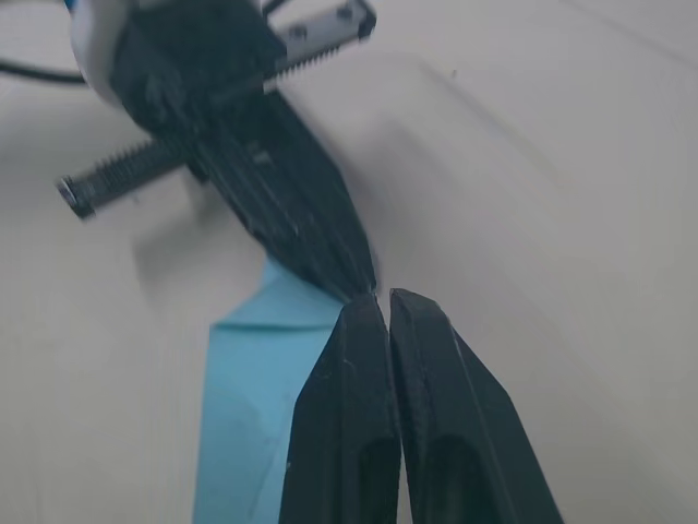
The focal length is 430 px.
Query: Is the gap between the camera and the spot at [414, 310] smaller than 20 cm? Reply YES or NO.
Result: YES
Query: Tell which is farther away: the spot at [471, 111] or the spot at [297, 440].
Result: the spot at [471, 111]
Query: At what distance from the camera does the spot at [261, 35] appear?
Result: 13 cm
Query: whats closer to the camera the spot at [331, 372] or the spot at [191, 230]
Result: the spot at [331, 372]
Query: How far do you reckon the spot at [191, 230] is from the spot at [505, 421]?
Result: 14 cm
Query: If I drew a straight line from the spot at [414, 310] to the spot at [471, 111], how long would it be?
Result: 15 cm
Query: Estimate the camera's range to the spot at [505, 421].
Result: 6 cm
